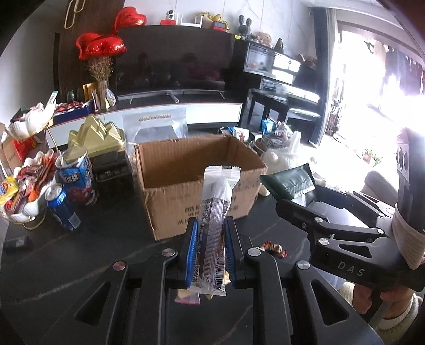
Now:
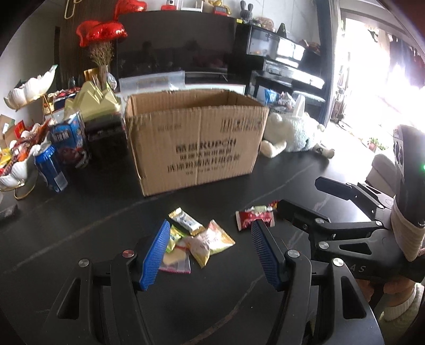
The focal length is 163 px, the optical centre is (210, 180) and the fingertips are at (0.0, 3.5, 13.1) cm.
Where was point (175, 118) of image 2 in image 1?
[185, 190]
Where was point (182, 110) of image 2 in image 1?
[191, 182]
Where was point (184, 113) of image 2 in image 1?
[193, 186]
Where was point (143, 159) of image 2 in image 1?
[157, 218]
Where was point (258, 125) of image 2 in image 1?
[257, 183]
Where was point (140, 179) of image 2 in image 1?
[153, 230]
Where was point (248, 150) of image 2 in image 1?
[246, 201]
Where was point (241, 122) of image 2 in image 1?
[241, 184]
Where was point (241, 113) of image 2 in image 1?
[242, 178]
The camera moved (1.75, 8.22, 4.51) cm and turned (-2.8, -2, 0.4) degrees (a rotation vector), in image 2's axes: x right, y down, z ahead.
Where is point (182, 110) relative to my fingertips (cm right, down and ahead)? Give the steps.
In image 1: (191, 182)
Lens distortion: too large to triangulate
Depth by eye ≈ 19.6 cm
Right of the camera ≈ -3.7 cm
Down from the camera ≈ -9.1 cm
Offset = (right, down, depth) - fingertips = (-3.7, -9.1, 19.6) - (0.0, 3.5, 13.1) = (-3.7, -12.6, 6.5) cm
Between the fingers? no
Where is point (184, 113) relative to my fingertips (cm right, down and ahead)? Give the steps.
In image 1: (193, 186)
Lens distortion: small
Without the rotation = (193, 186) rotated by (2.8, 2, -0.4) degrees = (199, 178)
Shift in y = 178 - 113 = 65 px
Pixels from centre = 178 - 180 = -2 px
Depth = (focal length · move down - pixels from centre · move ahead) / shift = (163 · 8.22 - (-2) · 4.51) / 65 = (1339.86 - (-9.02)) / 65 = 1348.88 / 65 = 20.8 cm
Right of the camera ≈ -3.6 cm
Down from the camera ≈ -9.1 cm
Offset = (right, down, depth) - fingertips = (-3.6, -9.1, 20.8) - (0.0, 3.5, 13.1) = (-3.6, -12.6, 7.7) cm
Between the fingers? no
